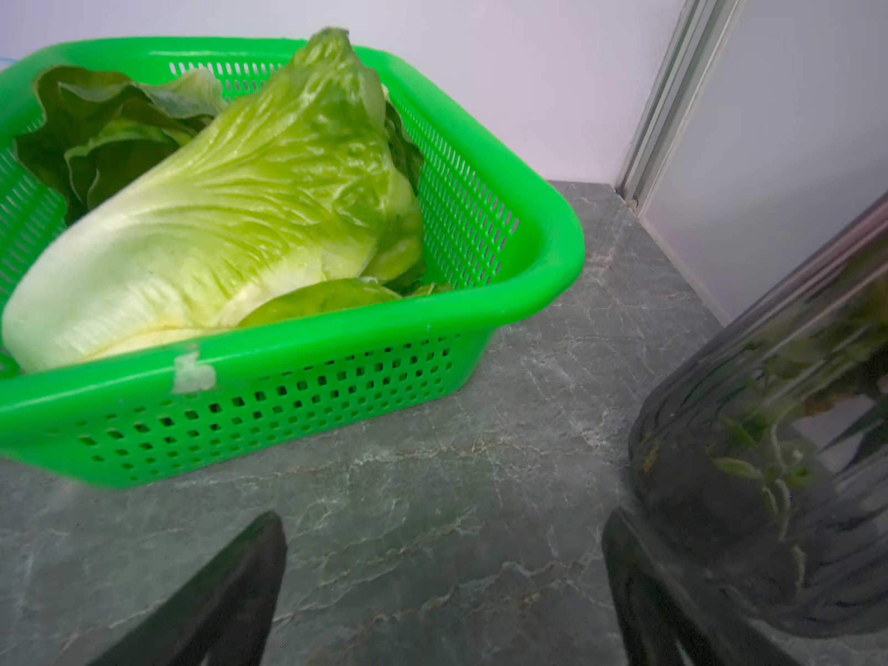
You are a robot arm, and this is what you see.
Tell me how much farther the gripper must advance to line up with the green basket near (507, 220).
Approx. 13.3 centimetres.

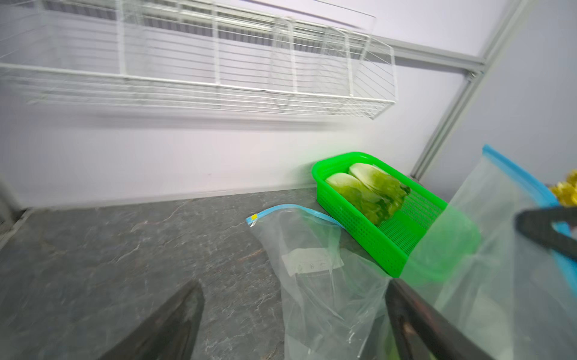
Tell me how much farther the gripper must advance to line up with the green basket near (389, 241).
Approx. 23.7 centimetres.

